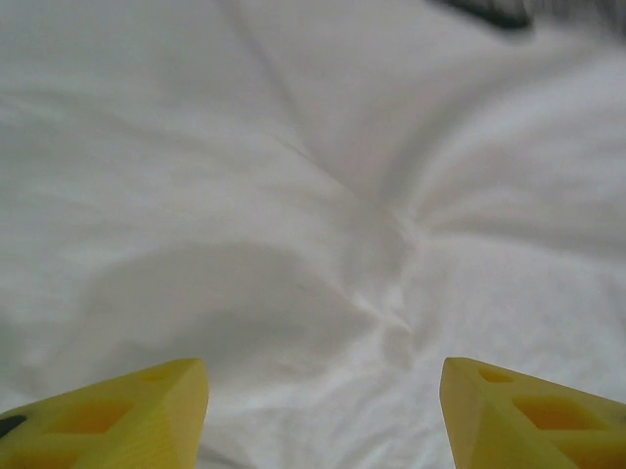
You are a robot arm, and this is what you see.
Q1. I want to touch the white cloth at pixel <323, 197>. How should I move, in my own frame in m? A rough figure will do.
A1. right: 0.00 / up: 0.00 / forward: 0.12

